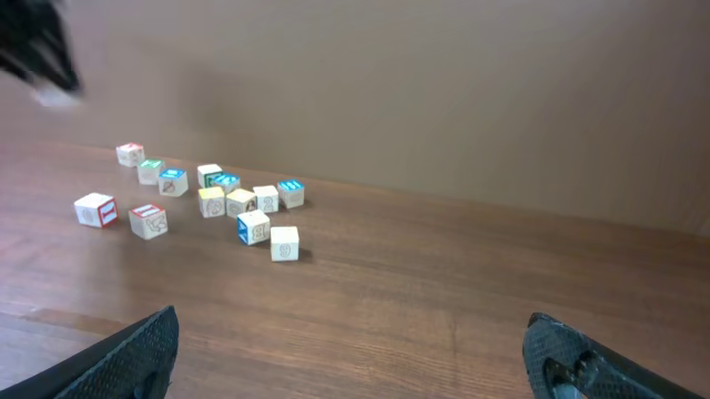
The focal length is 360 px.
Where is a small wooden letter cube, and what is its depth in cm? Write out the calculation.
Position in the image: (211, 194)
Edges: (211, 187), (213, 216)
Size in the image = sqrt((213 - 211)**2 + (216 - 187)**2) = 29 px
Real size ~ 3.9 cm
Depth = focal length * real size / size in the image = 360 * 3.9 / 29 = 48.4 cm
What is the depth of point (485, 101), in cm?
55.8
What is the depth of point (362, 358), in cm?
30.6
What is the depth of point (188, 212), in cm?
49.2
